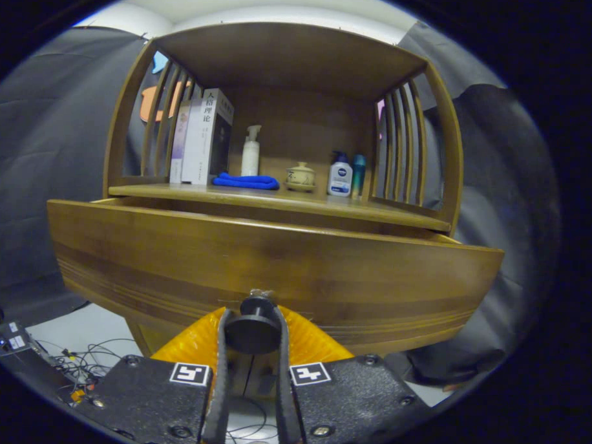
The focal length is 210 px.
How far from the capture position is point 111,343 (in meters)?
0.500

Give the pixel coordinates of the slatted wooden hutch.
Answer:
(288, 63)

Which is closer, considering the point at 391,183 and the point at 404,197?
the point at 404,197

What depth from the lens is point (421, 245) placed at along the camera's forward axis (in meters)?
0.147

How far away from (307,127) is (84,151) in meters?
1.046

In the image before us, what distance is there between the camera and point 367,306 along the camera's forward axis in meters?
0.153

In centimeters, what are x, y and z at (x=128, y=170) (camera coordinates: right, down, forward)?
(-84.5, -33.1, 81.3)

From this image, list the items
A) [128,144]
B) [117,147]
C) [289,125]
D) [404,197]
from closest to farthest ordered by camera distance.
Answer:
1. [117,147]
2. [404,197]
3. [289,125]
4. [128,144]

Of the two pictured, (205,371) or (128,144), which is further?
(128,144)

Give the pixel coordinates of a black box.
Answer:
[6,337]

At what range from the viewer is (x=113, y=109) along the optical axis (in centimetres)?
65.7

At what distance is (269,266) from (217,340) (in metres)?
0.065

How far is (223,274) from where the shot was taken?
137 mm

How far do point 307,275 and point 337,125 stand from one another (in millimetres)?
568

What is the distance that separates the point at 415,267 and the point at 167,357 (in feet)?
0.593

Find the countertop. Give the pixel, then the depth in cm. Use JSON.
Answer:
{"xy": [288, 200], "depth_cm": 24.6}

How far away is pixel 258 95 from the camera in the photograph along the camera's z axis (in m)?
0.522

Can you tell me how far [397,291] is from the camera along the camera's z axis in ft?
0.501

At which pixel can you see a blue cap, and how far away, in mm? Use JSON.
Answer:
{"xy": [342, 158], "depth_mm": 549}

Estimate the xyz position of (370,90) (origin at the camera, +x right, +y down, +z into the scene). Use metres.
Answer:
(0.233, -0.419, 0.453)

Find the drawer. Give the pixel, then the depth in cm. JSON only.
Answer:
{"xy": [275, 269], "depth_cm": 13.9}

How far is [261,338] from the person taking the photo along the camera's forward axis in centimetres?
10.3
